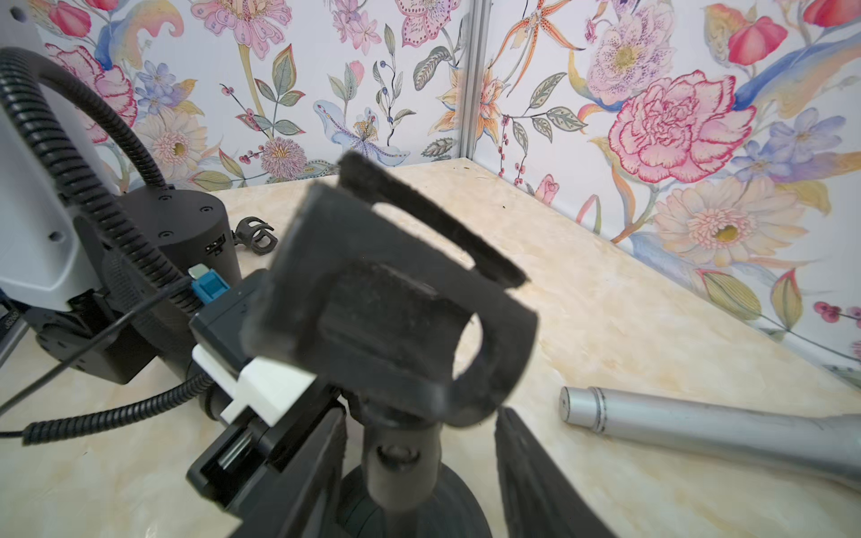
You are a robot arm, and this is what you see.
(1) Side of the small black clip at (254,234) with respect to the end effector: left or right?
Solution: I'd say left.
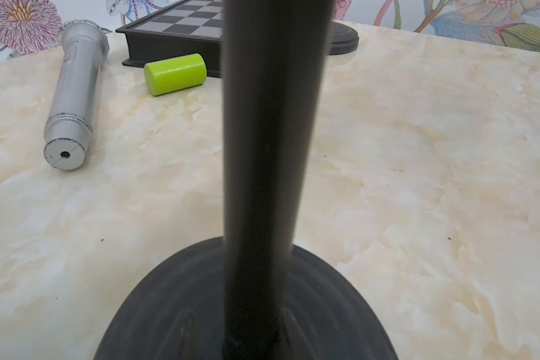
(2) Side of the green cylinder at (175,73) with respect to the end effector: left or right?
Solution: I'd say left.
